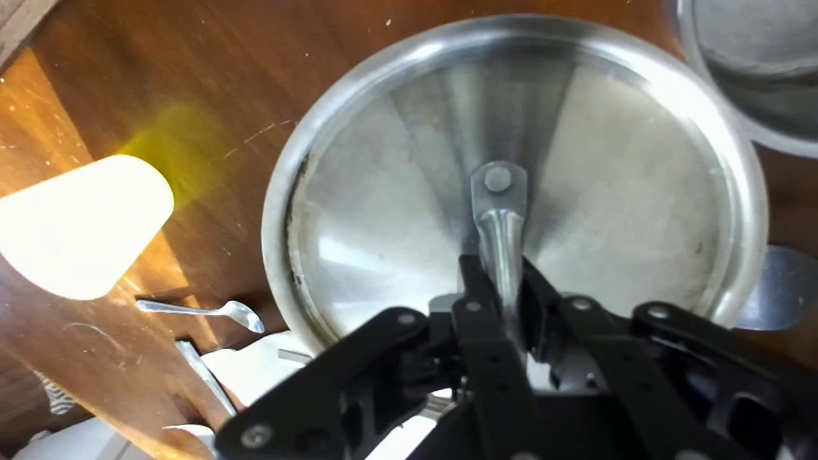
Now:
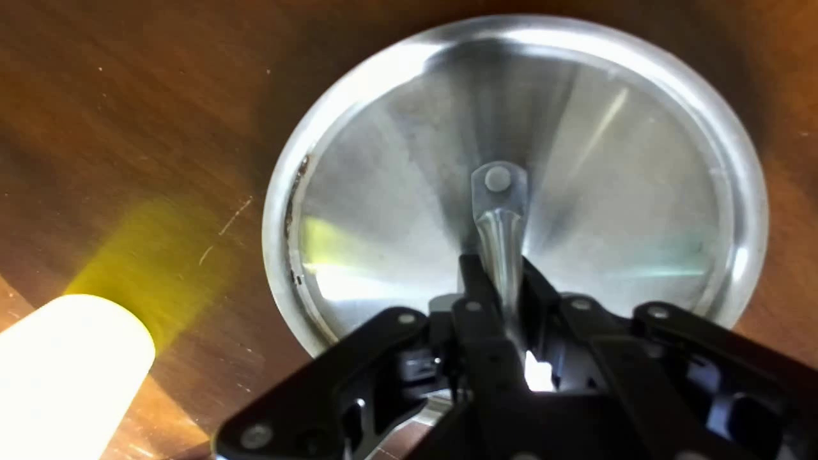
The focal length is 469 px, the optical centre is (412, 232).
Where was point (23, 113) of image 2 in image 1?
[140, 31]
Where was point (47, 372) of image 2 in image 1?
[114, 199]
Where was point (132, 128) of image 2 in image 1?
[210, 61]
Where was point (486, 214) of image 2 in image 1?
moved
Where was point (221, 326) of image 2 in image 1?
[224, 203]
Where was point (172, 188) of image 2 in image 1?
[222, 105]
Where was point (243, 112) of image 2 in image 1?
[284, 72]
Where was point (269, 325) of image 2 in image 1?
[258, 210]
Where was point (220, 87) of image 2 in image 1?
[274, 54]
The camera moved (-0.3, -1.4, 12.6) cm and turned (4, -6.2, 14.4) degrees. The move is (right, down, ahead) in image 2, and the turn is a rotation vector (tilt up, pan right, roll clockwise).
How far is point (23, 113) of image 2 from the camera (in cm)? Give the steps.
In image 1: (140, 31)
Lens distortion: small
With the camera's turn undone = (140, 31) rotated by (-4, 6.2, -14.4) degrees = (175, 140)
Parallax in x = 175 - 23 = 152 px
Pixels from centre = 175 - 412 = -237 px
Depth = (focal length * move right - pixels from centre * move ahead) / parallax = (469 * (-0.3) - (-237) * 12.6) / 152 = (-140.7 - (-2986.2)) / 152 = 2845.5 / 152 = 18.7 cm
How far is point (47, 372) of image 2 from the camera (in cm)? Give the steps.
In image 1: (114, 199)
Lens distortion: small
With the camera's turn undone = (114, 199) rotated by (-4, 6.2, -14.4) degrees = (185, 297)
Parallax in x = 185 - 47 = 138 px
Pixels from centre = 185 - 412 = -227 px
Depth = (focal length * move right - pixels from centre * move ahead) / parallax = (469 * (-0.3) - (-227) * 12.6) / 138 = (-140.7 - (-2860.2)) / 138 = 2719.5 / 138 = 19.7 cm
